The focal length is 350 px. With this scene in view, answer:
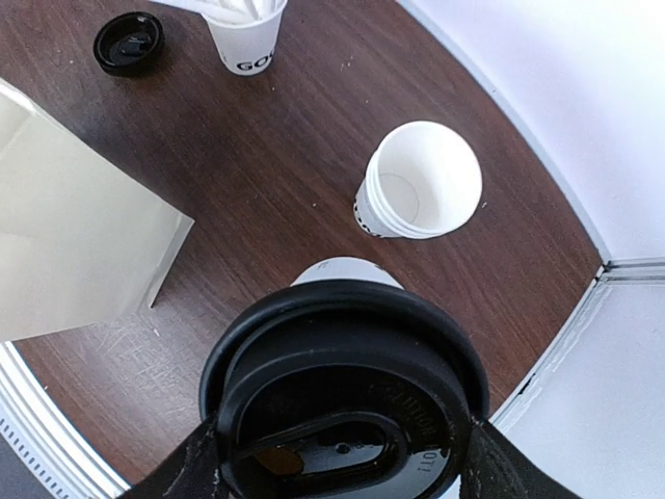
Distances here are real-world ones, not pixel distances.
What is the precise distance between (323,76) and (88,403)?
48.6 cm

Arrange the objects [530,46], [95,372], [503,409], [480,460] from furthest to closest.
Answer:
[503,409]
[530,46]
[95,372]
[480,460]

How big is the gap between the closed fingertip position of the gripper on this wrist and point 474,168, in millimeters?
231

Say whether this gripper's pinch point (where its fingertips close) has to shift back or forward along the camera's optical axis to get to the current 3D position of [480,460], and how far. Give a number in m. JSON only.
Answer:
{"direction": "back", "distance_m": 0.024}

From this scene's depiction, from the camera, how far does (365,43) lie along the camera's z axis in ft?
1.343

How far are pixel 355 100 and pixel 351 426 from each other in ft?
1.267

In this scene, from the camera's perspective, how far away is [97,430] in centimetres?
31.4

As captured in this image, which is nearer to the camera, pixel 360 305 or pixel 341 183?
pixel 360 305

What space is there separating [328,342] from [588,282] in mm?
532

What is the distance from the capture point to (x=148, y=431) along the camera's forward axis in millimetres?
327

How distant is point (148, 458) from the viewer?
0.323 m

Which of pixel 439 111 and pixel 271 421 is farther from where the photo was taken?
pixel 439 111

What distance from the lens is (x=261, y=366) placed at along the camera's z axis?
7.7 cm

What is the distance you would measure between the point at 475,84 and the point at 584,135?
17.0 cm

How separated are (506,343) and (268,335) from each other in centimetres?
41.1

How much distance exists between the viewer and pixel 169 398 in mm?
336

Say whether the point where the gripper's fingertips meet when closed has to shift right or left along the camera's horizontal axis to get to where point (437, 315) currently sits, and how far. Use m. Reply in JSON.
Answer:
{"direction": "right", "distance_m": 0.025}

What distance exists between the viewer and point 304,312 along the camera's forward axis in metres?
0.091

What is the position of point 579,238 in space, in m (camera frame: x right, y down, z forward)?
(0.364, -0.013, 0.447)

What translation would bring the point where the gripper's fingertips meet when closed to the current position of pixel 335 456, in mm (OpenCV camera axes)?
(-2, 4, -5)

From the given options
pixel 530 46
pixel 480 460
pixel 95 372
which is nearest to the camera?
pixel 480 460

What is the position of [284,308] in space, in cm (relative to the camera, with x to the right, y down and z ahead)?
(-1.4, 1.6, 9.1)

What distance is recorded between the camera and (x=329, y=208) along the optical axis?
1.258 ft

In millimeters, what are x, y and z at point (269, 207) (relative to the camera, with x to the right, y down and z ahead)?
(-73, -42, 372)

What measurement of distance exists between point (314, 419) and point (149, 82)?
1.415 ft

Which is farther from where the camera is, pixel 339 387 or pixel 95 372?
pixel 95 372

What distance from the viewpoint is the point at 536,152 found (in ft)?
1.486
